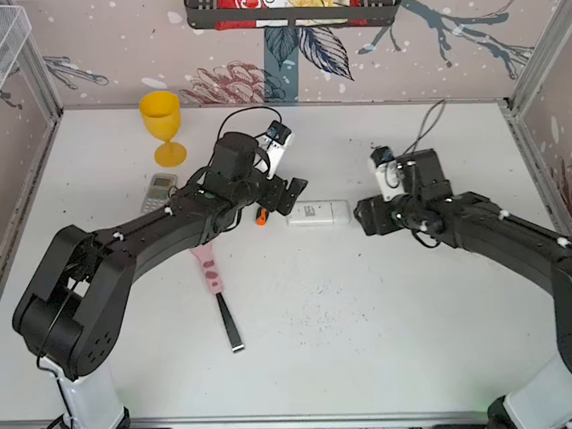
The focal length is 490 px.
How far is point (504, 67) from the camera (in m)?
1.198
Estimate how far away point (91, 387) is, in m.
0.562
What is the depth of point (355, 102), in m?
1.266
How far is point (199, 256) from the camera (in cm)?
96.0
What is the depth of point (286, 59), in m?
1.186
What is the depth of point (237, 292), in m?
0.917
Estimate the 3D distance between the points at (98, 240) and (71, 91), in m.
0.833
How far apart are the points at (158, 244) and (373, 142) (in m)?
0.721
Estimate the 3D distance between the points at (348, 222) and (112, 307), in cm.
61.6
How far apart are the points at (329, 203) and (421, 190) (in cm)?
31.5
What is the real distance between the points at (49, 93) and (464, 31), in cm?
101.6
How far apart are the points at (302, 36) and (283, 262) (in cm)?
52.4
